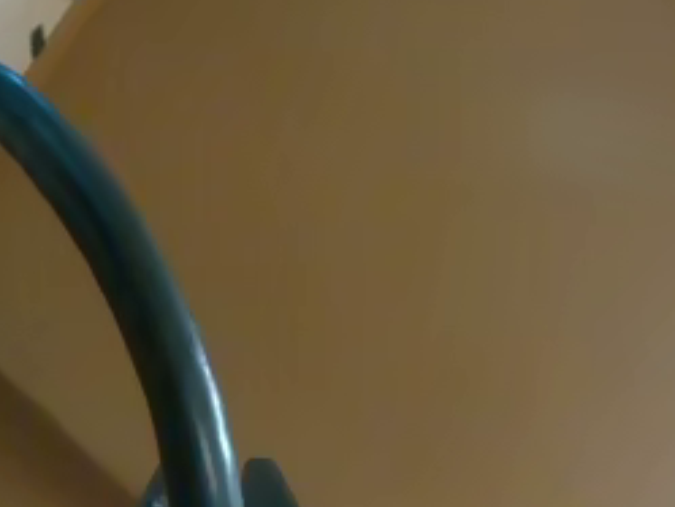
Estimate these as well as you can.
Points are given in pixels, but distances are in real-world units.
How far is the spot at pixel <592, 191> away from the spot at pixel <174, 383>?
It comes to 77.5 centimetres.
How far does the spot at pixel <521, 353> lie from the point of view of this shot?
I'd estimate 81.9 centimetres.
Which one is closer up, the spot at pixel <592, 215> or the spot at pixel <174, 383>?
Going with the spot at pixel <174, 383>.
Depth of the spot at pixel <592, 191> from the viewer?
80.7 centimetres from the camera.
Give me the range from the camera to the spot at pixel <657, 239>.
It's about 79.5 centimetres away.
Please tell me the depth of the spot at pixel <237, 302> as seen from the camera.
Roughly 87.9 centimetres from the viewpoint.
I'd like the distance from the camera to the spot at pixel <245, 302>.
Close to 87.6 centimetres.
